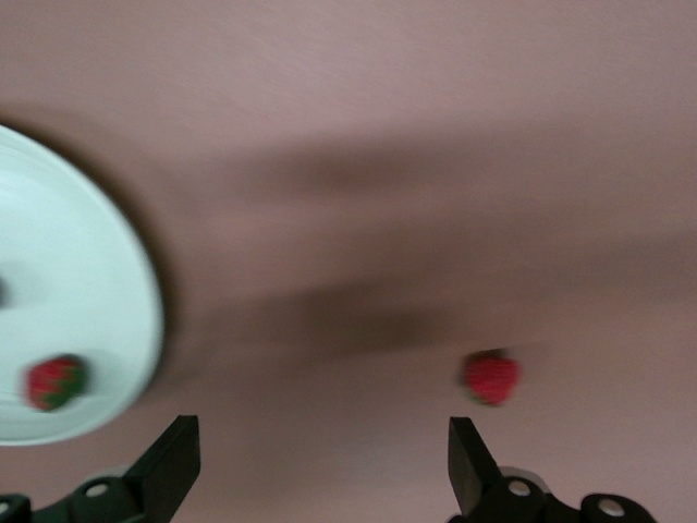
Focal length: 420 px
What is the vertical displacement of the mint-green plate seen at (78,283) from the gripper axis in the gripper's own frame? Measure in meters. No need to be exact. Answer: Up: 0.04 metres
How far does the arm still need to advance before the fingertips are even with the mint-green plate? Measure in meters. No need to be exact. Answer: Approx. 0.09 metres
Sideways move to line up with the mint-green plate, please. Measure in meters. No need to be exact. Answer: Left: 0.15 metres
Camera view: the strawberry seen at (57,380) left or right of the gripper? Answer: Left
Would a 0.2 metres advance of the TCP along its approach vector fall short of the strawberry seen at (57,380)? Answer: No
